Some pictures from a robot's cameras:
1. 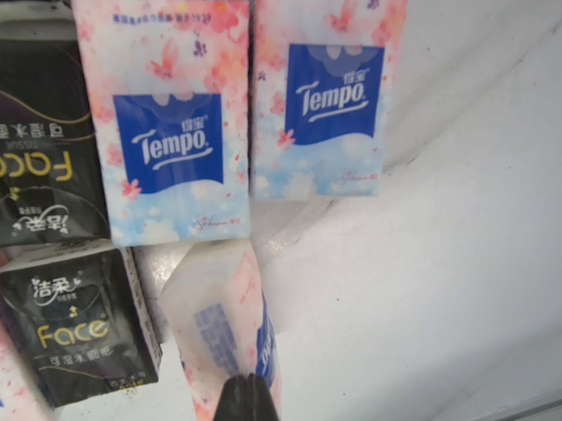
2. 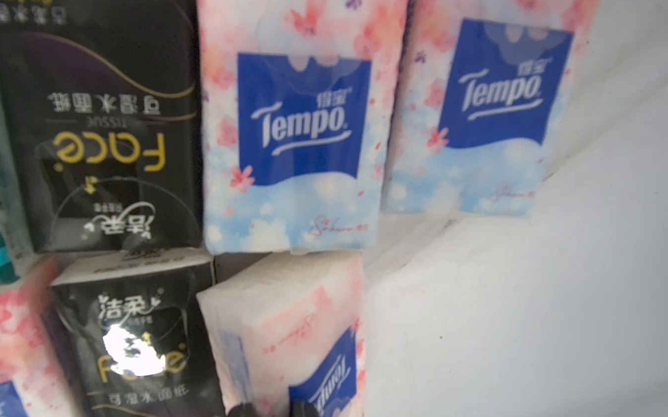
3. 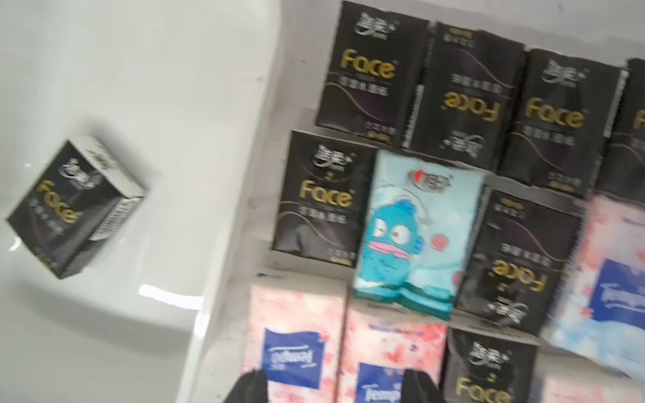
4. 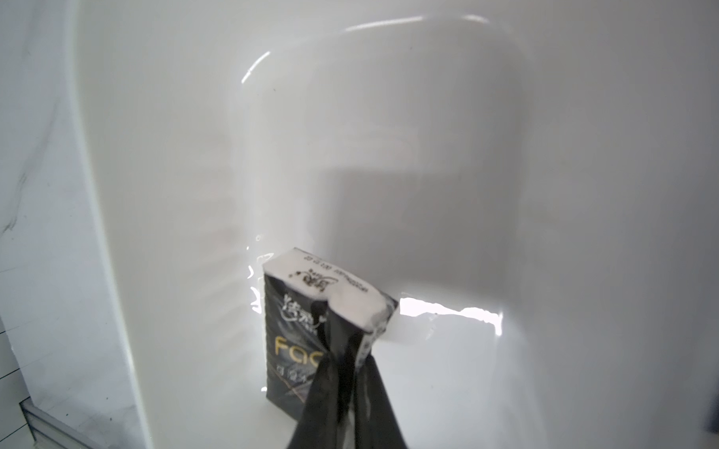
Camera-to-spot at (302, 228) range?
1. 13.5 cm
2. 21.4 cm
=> 1
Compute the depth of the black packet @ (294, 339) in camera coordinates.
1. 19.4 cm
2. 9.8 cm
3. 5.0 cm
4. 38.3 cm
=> 2
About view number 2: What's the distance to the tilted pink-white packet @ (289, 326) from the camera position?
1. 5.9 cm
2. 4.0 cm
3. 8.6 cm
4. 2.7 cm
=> 3
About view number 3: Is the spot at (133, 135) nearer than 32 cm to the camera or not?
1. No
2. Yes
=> 2
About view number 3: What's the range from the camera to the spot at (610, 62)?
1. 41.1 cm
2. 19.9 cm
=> 2
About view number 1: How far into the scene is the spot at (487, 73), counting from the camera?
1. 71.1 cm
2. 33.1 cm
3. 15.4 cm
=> 3
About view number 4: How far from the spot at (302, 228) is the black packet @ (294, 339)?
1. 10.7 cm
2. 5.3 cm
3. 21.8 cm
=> 2
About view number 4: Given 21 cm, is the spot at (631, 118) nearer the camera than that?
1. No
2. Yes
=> 2
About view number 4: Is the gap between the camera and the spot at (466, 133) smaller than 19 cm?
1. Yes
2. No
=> 1
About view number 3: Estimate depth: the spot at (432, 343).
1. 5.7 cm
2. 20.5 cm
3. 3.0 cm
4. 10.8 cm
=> 2
